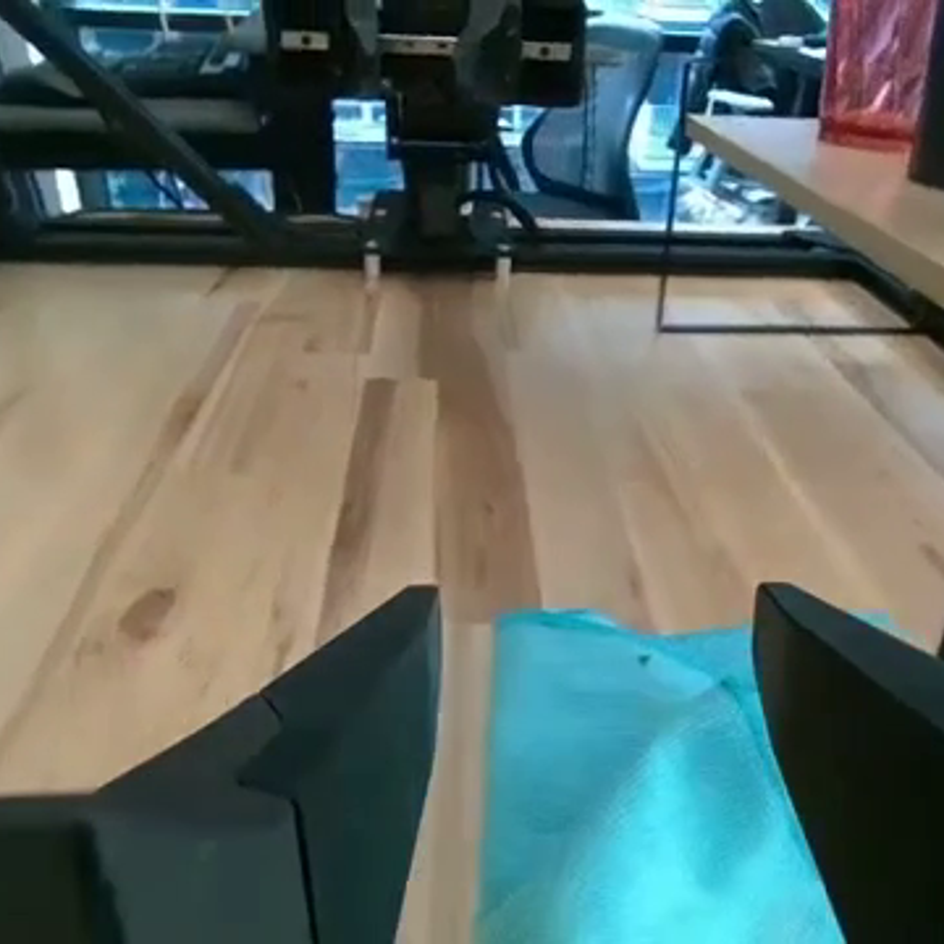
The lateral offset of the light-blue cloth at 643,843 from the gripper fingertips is 1 in right.
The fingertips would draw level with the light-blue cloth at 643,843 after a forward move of 4 in.
